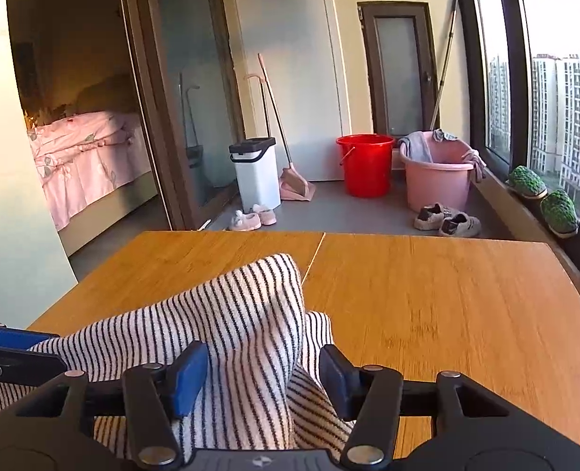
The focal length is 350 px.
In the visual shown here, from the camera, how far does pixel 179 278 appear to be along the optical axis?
354mm

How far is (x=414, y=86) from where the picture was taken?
196.4 centimetres

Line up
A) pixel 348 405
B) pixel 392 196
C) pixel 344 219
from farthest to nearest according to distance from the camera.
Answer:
pixel 392 196 → pixel 344 219 → pixel 348 405

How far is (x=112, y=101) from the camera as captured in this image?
2887 mm

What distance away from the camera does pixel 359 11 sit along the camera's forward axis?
1812mm

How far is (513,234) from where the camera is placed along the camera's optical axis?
126.7 centimetres

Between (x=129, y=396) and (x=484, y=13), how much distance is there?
7.522 feet

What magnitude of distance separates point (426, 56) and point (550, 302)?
6.761ft

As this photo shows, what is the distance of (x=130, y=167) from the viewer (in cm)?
196.0

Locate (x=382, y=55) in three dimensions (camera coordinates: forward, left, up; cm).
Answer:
(192.2, -57.8, 111.5)

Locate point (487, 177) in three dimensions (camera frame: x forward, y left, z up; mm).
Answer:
(1597, -1021, 318)

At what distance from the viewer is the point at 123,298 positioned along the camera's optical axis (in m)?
0.328

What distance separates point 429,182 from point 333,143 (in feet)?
2.536

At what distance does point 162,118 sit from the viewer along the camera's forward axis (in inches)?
55.56

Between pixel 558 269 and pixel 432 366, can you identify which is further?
pixel 558 269

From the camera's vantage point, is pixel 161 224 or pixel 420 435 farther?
pixel 161 224

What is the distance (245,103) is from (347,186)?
0.854 metres

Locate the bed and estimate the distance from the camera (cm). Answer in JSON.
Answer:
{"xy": [83, 156], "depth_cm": 156.2}
